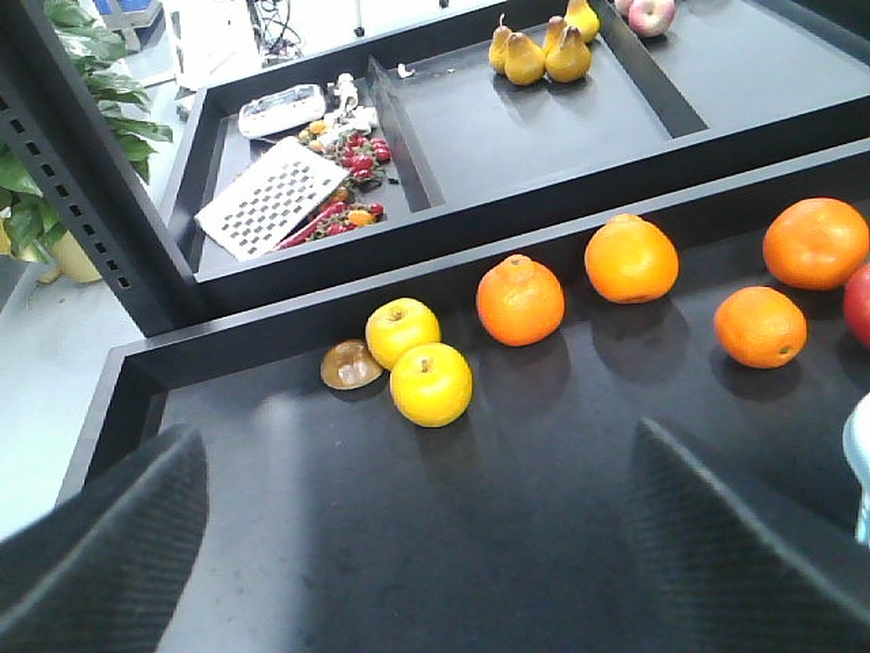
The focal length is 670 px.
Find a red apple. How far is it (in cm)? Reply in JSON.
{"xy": [857, 299], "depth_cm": 60.1}
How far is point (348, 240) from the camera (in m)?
0.859
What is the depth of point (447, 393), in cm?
64.8
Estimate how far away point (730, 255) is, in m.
0.775
